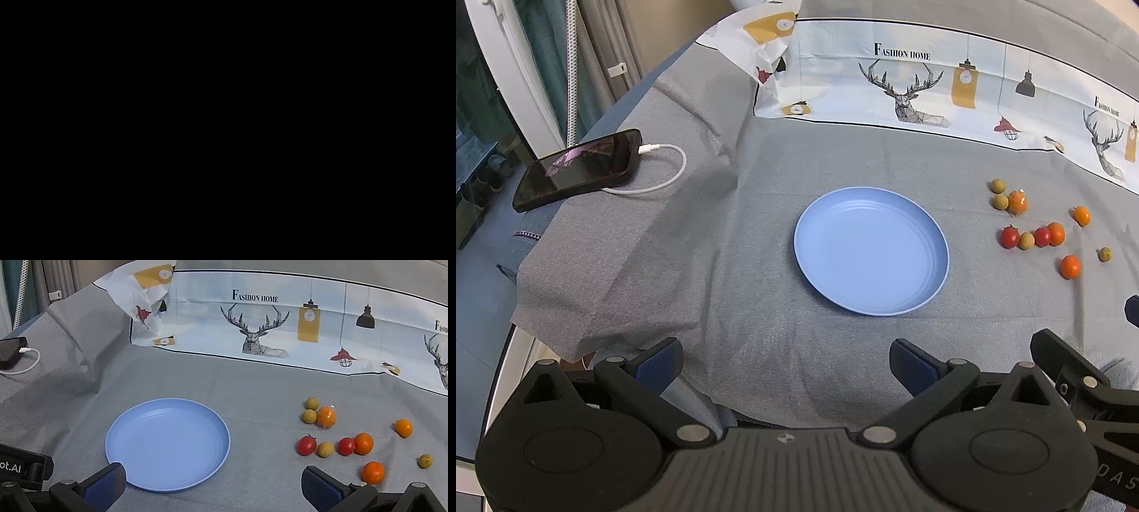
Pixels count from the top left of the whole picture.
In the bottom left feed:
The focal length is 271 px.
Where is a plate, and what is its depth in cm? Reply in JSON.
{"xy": [168, 444], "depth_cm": 42.8}
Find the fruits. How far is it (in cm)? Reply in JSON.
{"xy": [345, 442], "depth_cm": 41.7}
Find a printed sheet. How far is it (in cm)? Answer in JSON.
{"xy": [325, 323], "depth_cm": 68.0}
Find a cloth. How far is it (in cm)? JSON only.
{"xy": [252, 384], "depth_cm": 56.8}
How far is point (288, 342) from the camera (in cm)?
70.5
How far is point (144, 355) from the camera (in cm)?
65.4
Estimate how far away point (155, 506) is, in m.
0.344
